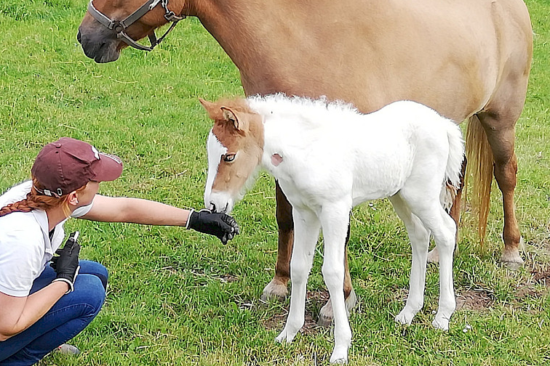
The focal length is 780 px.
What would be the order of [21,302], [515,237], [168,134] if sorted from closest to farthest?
[21,302] < [515,237] < [168,134]

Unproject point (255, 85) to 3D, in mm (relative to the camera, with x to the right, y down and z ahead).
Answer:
(-86, -434, 3430)

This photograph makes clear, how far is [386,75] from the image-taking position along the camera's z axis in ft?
11.5

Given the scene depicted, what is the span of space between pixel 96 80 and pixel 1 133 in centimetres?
157

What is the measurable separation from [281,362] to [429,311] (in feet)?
3.19

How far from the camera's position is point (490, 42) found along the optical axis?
4209 mm

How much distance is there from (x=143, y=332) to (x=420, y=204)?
4.57 feet

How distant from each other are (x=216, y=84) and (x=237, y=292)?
151 inches

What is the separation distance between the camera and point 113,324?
3620 mm

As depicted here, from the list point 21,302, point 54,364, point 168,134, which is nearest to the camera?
point 21,302

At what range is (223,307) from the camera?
3.89 m

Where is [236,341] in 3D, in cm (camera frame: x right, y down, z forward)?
(-18, 72, 357)

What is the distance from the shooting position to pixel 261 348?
3528 mm

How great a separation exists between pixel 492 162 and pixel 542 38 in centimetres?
662

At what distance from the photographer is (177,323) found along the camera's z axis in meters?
3.70

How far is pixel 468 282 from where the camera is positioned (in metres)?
4.46

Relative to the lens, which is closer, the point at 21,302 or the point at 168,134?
the point at 21,302

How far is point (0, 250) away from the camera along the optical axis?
8.74 feet

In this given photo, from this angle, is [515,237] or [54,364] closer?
[54,364]

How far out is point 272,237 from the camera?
189 inches

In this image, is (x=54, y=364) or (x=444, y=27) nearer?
(x=54, y=364)

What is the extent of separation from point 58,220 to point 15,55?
522 centimetres

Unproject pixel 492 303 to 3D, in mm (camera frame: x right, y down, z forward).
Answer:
(1151, 638, 4216)
